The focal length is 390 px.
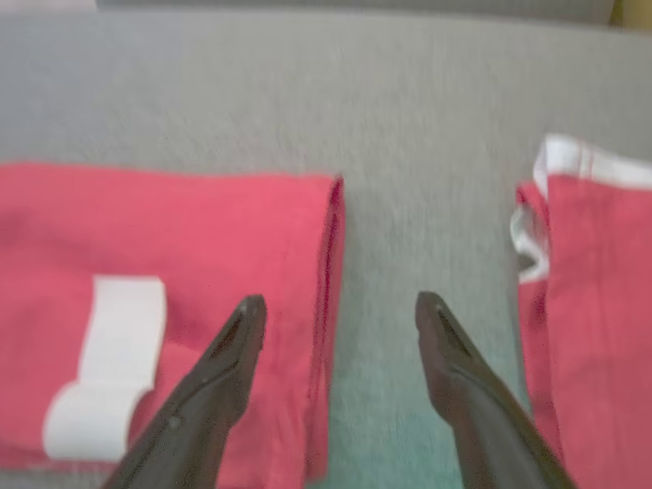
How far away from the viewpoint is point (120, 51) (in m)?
0.25

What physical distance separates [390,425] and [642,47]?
0.917 ft

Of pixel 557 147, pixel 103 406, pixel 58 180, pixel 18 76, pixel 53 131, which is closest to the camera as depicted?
pixel 103 406

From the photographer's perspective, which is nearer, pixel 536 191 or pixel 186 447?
pixel 186 447

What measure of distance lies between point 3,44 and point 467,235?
32.0 cm

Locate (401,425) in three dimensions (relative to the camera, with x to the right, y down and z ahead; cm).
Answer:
(2.6, 6.3, 13.0)

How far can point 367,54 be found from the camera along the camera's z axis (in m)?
0.23

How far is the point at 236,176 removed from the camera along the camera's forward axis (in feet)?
0.61

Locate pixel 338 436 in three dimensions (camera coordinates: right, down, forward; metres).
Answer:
(0.004, 0.066, 0.130)

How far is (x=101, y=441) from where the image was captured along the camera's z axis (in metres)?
0.11

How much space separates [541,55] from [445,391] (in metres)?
0.23

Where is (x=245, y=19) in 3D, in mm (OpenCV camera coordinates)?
(-52, -145, 261)

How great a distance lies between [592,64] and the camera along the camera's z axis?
8.91 inches

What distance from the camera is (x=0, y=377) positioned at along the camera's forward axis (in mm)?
128

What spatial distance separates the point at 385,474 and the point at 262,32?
9.87 inches

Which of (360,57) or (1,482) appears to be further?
(360,57)

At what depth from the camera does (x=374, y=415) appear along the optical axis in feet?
0.43

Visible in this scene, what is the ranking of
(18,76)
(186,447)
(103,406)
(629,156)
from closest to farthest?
(186,447) → (103,406) → (629,156) → (18,76)

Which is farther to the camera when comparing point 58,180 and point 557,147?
point 58,180

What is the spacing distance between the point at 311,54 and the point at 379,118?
67 mm

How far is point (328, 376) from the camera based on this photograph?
135 millimetres

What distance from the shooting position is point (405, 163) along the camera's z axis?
18.5 centimetres

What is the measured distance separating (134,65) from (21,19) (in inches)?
5.03
